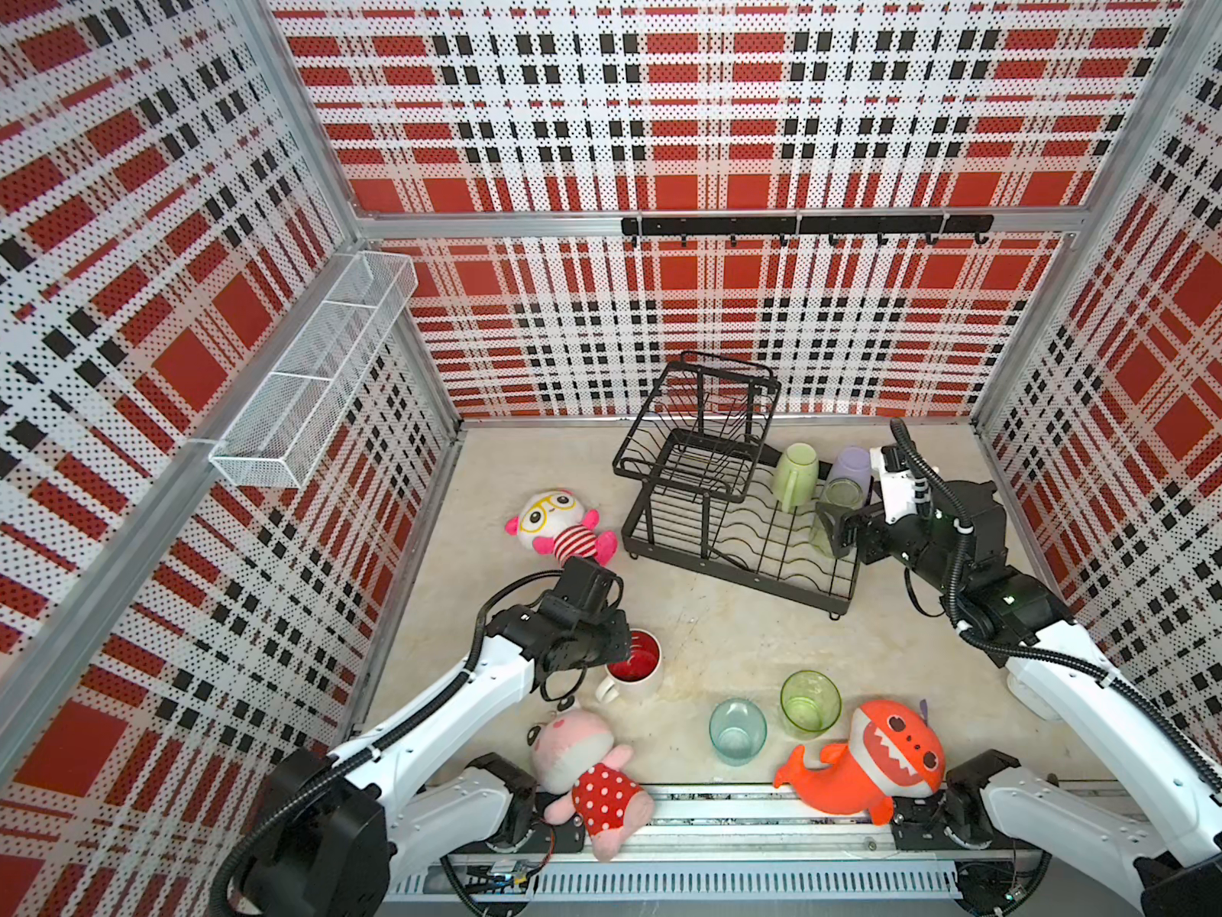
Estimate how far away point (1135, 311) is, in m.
0.839
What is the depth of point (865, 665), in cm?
89.2
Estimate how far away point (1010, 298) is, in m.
1.041
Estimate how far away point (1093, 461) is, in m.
0.931
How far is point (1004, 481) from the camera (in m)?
1.181
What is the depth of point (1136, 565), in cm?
84.3
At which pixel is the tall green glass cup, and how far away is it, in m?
(834, 490), 0.916 m
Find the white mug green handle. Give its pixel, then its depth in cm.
(795, 477), 99.1 cm
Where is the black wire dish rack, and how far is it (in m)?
(708, 499), 0.813 m
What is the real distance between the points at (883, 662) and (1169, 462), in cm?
49.4
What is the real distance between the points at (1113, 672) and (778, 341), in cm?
82.7
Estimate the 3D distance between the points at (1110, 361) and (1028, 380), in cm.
22.1
